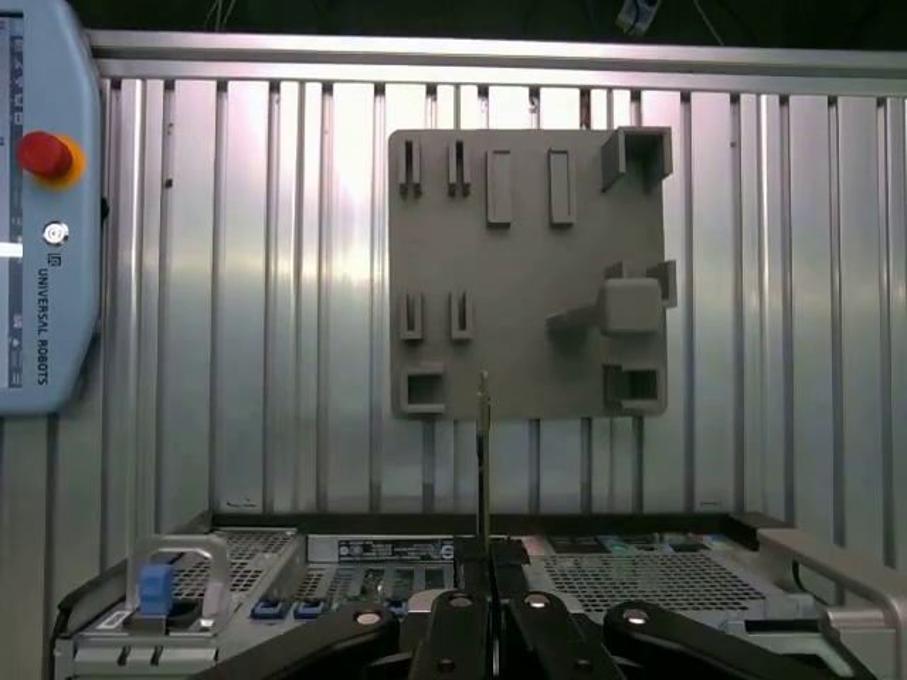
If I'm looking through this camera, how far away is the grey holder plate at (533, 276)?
41.9 centimeters

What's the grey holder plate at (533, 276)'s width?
20.1 centimeters

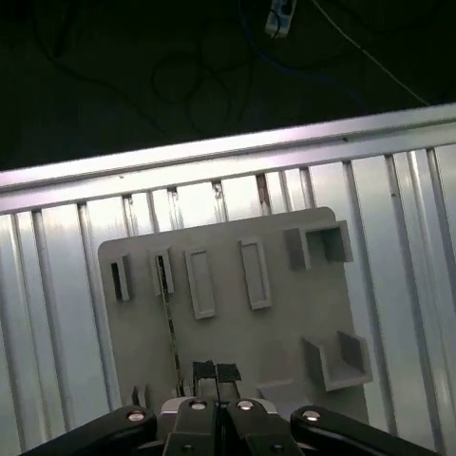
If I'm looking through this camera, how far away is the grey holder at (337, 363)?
31.4 centimeters

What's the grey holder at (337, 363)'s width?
4.9 centimeters

